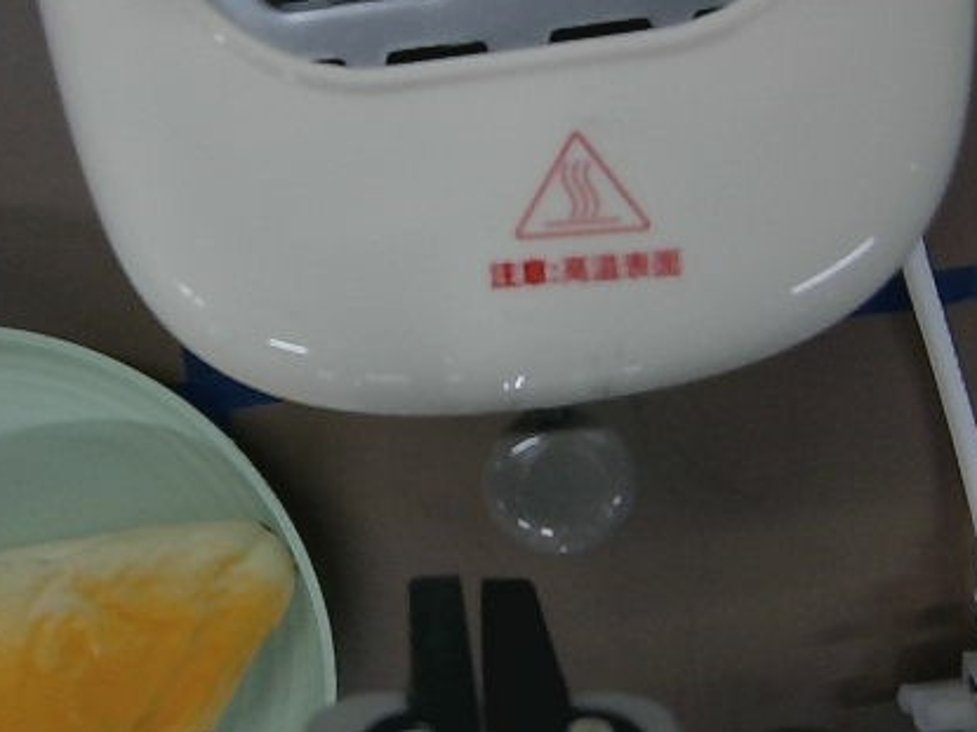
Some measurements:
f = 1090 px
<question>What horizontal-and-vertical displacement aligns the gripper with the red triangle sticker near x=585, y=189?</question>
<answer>1.4 cm right / 6.9 cm up</answer>
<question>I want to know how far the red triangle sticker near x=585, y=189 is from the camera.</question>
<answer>Around 14.4 cm</answer>
